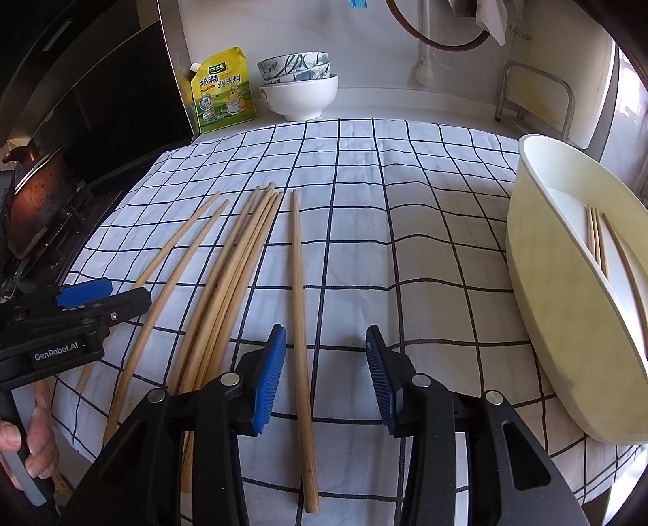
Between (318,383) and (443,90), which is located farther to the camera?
(443,90)

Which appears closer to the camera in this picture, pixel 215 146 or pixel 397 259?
pixel 397 259

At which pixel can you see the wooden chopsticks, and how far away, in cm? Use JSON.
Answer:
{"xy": [227, 291], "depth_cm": 15.7}

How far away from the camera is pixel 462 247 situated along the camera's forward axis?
16.4 cm

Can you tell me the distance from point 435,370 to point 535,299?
7.0 cm

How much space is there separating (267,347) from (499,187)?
0.922ft

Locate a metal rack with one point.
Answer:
(570, 104)

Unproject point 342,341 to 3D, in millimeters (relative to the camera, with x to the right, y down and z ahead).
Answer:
(9, 36, 133)

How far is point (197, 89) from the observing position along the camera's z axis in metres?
0.354

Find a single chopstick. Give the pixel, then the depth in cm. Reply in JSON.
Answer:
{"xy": [300, 300], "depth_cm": 15.0}

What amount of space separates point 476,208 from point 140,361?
303mm

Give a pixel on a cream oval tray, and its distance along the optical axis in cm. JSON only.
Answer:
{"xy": [539, 291], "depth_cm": 9.6}

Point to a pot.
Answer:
(33, 202)

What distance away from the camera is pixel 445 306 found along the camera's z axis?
0.134 m

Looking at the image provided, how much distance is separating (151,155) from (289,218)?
0.466 metres

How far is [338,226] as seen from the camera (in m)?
0.187

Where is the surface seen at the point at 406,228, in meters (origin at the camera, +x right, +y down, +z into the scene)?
(0.061, -0.037, 0.179)

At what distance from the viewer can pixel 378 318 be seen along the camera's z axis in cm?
13.9

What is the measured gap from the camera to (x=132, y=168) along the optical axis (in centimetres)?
39.2

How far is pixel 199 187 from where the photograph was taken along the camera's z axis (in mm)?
258

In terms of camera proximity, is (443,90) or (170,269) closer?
(170,269)

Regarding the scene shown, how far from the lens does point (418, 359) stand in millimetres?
117
